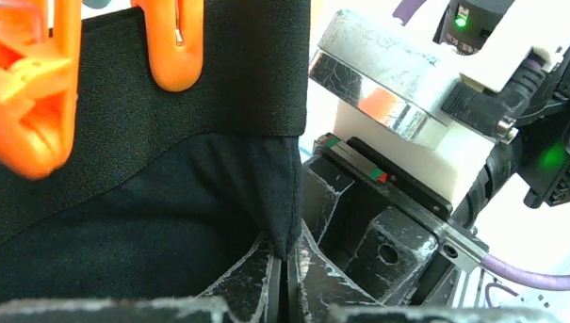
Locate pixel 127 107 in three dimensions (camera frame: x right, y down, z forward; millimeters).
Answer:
(-46, -16, 120)

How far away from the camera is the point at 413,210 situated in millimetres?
146

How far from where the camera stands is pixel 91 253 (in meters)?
0.133

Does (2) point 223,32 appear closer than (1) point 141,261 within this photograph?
Yes

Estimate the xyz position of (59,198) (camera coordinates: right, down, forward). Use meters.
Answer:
(-0.069, 0.011, 0.125)

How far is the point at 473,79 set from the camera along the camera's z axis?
0.115m

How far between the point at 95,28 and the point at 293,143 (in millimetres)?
61

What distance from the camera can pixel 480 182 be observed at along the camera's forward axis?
0.194 meters

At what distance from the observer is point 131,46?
4.50 inches

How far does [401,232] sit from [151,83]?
0.094m

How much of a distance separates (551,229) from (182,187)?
0.840m

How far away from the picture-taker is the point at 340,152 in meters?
0.162

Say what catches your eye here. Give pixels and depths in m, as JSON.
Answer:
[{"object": "black underwear", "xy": [121, 183], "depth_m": 0.129}]

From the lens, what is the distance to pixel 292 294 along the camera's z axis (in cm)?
8.2

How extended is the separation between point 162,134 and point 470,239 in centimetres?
11.5

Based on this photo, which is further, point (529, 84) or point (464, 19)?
point (464, 19)

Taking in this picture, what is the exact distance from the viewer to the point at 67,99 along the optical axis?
93 millimetres

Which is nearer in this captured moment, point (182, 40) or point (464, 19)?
point (182, 40)
